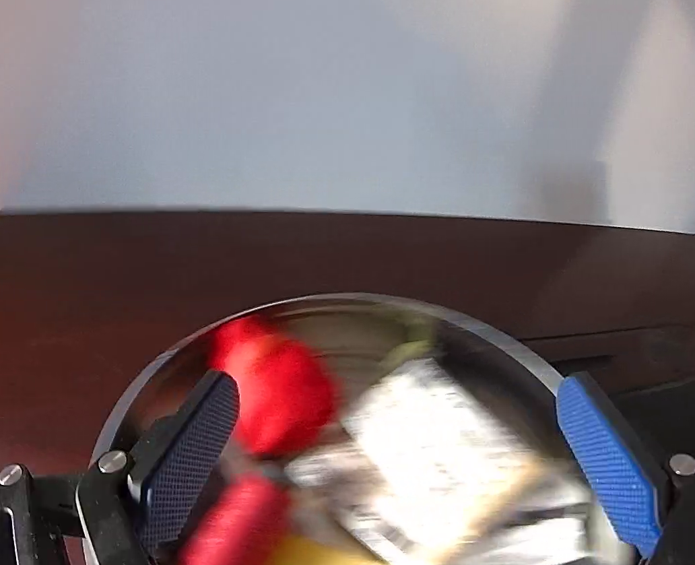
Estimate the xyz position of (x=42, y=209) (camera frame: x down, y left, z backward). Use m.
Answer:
(-0.080, 0.377, -0.398)

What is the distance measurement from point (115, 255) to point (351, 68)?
0.298 metres

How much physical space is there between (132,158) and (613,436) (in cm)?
43.9

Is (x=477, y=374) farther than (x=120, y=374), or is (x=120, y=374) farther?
(x=120, y=374)

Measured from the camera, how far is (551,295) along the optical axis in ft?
1.285

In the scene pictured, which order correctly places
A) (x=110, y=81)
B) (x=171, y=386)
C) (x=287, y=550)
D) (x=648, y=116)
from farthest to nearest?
(x=648, y=116) > (x=110, y=81) > (x=171, y=386) > (x=287, y=550)

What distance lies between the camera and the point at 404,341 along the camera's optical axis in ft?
0.840

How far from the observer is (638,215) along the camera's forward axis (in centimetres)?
47.8

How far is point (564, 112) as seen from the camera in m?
0.371

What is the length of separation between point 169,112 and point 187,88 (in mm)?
31

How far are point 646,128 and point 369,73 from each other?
1.139 feet

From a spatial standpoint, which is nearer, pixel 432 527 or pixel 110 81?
pixel 432 527

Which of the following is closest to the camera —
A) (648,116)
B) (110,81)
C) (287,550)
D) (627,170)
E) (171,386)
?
(287,550)

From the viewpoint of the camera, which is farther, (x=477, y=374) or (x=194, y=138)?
(x=194, y=138)

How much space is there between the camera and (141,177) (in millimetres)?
388

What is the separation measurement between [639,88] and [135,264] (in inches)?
22.86

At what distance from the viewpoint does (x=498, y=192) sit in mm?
443

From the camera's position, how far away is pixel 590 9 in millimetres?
287

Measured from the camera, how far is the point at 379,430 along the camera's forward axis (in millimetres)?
216

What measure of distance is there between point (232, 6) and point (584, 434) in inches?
14.42

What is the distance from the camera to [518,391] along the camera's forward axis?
21.9cm

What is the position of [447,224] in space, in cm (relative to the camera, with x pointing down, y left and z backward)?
(-6.7, -11.6, -46.7)

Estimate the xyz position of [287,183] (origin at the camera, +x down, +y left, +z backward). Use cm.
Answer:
(-10.2, 6.3, -41.8)
